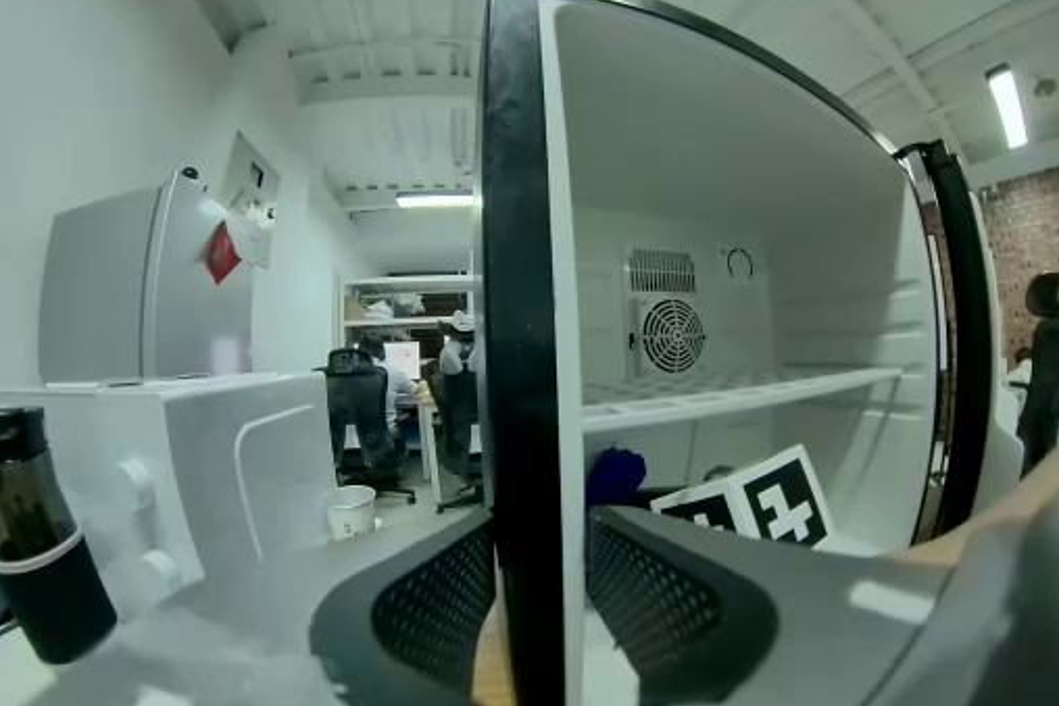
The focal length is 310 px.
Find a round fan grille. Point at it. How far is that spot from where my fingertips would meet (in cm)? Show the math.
Where the fingertips would meet: pixel (561, 493), depth ≈ 11.0 cm
Round fan grille: pixel (674, 332), depth ≈ 32.4 cm
Ahead = object depth − fingertip depth = 32.4 − 11.0 = 21.4 cm
Right of the fingertips ≈ 13.7 cm
Down from the fingertips ≈ -7.2 cm
Distance = √(ahead² + right² + down²) = √(21.4² + 13.7² + (-7.2)²) = 26.4 cm
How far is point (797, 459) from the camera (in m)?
0.15
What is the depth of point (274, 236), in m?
1.49
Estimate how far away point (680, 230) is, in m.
0.34
